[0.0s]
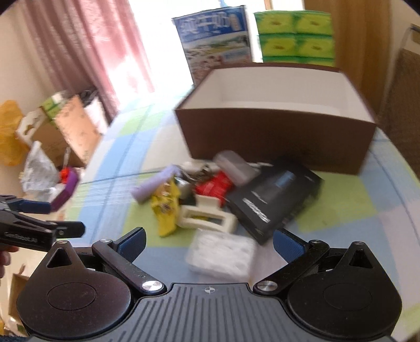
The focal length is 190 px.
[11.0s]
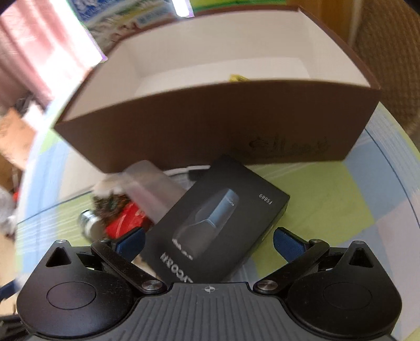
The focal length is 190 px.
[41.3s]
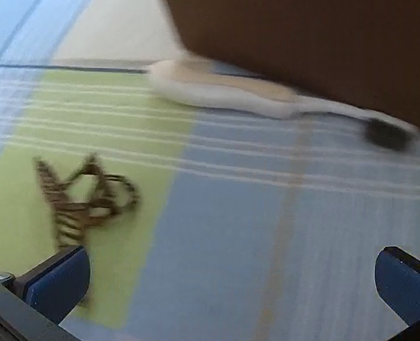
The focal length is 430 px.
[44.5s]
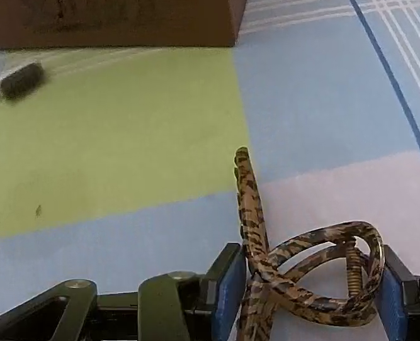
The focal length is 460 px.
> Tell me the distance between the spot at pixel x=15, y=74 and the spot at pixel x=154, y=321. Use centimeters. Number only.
22.7
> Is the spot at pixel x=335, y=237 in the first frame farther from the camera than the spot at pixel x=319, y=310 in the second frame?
Yes
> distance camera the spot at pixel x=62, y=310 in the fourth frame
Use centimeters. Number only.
8.8
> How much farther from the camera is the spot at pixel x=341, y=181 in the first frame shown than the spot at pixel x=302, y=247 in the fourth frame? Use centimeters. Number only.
15.6
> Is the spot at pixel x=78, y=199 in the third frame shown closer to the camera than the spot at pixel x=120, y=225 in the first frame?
Yes
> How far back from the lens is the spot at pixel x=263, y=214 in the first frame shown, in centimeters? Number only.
24.3
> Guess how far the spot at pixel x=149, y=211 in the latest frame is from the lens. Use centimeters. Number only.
20.7
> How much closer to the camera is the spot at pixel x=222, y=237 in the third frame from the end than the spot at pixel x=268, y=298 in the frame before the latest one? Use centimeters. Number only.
5.1
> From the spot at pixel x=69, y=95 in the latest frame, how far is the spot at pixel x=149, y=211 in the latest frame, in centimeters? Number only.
9.3
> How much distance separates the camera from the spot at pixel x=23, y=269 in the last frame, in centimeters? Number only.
20.3
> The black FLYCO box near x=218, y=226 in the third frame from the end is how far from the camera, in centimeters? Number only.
16.3
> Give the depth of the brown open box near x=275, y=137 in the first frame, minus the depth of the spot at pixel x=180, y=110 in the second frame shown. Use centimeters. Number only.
14.3
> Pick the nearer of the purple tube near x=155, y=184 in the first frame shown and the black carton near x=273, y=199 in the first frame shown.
black carton
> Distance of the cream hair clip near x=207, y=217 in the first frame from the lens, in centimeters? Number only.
29.0
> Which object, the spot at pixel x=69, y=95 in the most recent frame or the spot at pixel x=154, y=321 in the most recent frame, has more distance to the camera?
spot at pixel x=69, y=95 in the most recent frame
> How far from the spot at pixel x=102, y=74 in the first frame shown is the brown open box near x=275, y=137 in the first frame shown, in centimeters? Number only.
161.9
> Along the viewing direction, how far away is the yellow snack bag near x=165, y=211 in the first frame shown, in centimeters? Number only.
30.8
